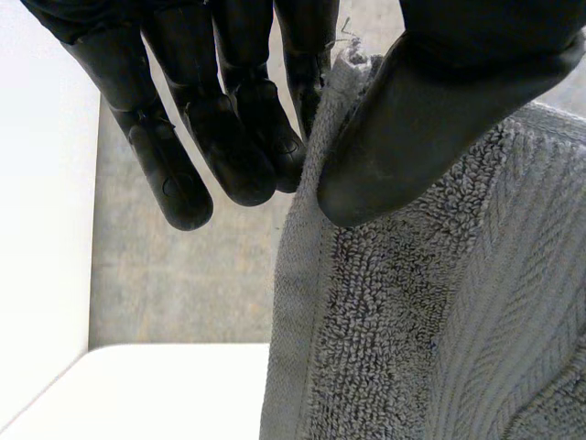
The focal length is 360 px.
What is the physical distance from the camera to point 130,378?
0.500 m

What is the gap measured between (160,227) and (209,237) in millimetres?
85

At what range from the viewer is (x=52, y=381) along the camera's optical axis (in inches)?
18.79

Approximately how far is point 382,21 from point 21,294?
0.690 meters

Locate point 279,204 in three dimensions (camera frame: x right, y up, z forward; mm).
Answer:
(-26, 33, 661)

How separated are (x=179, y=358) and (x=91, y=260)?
225 mm

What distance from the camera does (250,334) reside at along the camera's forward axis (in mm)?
658

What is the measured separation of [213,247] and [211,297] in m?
0.089

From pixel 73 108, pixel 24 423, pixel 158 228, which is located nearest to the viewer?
pixel 24 423

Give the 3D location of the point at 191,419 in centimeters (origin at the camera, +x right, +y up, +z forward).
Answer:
(-11.8, -22.7, 41.2)

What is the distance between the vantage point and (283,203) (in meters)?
0.663

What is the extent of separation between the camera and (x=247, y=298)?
65.6 cm

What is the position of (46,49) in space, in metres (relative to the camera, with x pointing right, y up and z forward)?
(-0.316, 0.221, 0.454)

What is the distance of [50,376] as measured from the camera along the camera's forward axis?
1.554 feet

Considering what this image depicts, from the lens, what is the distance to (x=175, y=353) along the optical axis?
0.595 metres

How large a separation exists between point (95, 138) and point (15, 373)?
366 mm

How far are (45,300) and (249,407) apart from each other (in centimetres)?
29.9

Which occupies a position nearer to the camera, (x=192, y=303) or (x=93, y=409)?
(x=93, y=409)

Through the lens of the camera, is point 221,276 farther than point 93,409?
Yes

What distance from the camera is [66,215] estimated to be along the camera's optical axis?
1.688 ft

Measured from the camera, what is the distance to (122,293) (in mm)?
620

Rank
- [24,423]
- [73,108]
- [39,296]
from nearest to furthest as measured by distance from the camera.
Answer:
[24,423] → [39,296] → [73,108]

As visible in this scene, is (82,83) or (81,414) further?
(82,83)
